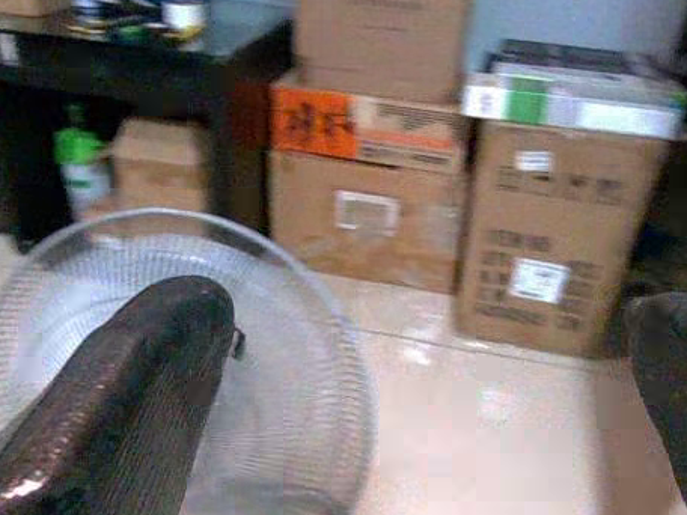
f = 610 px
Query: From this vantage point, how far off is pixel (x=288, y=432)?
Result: Roughly 635 mm.
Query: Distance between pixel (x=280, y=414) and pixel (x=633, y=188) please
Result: Approximately 692 mm.
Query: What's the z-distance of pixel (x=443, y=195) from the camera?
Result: I'd estimate 1191 mm.
